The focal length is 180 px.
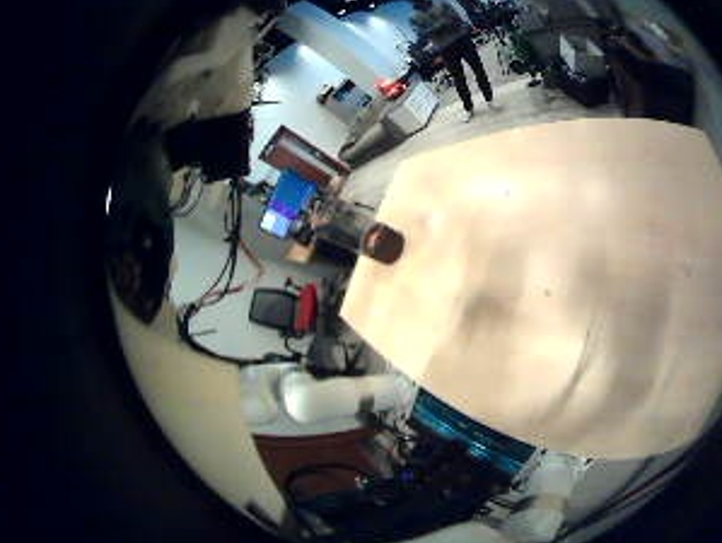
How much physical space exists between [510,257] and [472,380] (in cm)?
26.4

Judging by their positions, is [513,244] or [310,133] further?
[310,133]

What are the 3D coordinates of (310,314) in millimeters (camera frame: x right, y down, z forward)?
(-508, 423, 1853)

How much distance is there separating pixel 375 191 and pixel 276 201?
1.508m

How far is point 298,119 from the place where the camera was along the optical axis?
3.228 m

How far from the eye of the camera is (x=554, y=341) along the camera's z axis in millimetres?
174

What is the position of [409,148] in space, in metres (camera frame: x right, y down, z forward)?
(0.598, -1.836, 2.274)

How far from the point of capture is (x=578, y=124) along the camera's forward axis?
11.8 centimetres

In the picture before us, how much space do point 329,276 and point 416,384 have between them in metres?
2.524

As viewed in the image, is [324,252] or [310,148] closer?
[324,252]

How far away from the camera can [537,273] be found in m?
0.220

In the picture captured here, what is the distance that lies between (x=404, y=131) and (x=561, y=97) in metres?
2.299

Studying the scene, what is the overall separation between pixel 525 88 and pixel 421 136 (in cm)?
160.9

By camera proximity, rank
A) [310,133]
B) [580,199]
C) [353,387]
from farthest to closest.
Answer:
[310,133], [353,387], [580,199]

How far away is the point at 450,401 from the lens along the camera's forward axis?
0.312 m

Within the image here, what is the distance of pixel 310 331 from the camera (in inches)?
76.00

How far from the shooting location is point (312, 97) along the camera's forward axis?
315.7cm

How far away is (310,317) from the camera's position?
1847 millimetres

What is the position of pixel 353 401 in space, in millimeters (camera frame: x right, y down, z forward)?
(-39, 292, 381)

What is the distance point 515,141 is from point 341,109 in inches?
187.12

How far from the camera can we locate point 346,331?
2158 mm

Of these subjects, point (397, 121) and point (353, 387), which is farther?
point (397, 121)

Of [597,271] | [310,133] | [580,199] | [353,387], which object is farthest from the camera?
[310,133]
